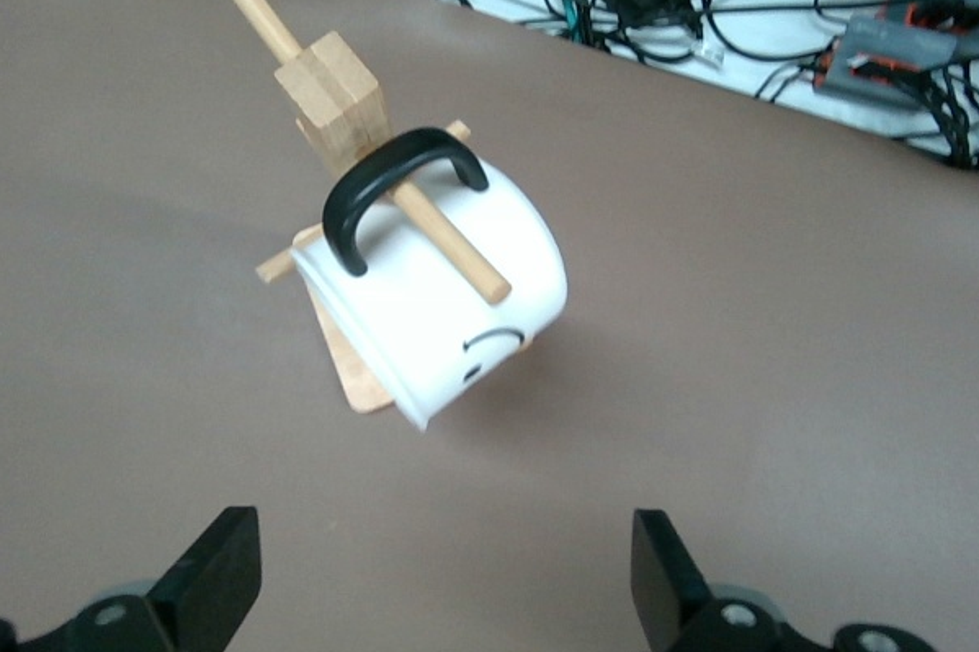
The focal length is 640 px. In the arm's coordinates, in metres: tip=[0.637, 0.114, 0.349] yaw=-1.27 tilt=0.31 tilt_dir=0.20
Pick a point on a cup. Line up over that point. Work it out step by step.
Cup: pixel (450, 306)
Going straight down, the gripper lands at: (462, 476)
Gap right in the picture ≈ 0.000 m
Gap up in the picture ≈ 0.077 m
Picture right, in the arm's axes = (cos(yaw), sin(yaw)) = (cos(-1.27), sin(-1.27)) = (0.296, -0.955)
Picture up, in the arm's axes = (-sin(yaw), cos(yaw)) = (0.955, 0.296)
Move = gap right × picture right + gap up × picture up = 0.000 × (0.296, -0.955) + 0.077 × (0.955, 0.296) = (0.074, 0.023) m
Target = tip + move = (0.637, 0.114) + (0.074, 0.023) = (0.711, 0.137) m
Length of the move = √(0.074² + 0.023²) = 0.077 m
Lined up before moving (within 0.02 m)? 0.077 ≥ 0.02, so no
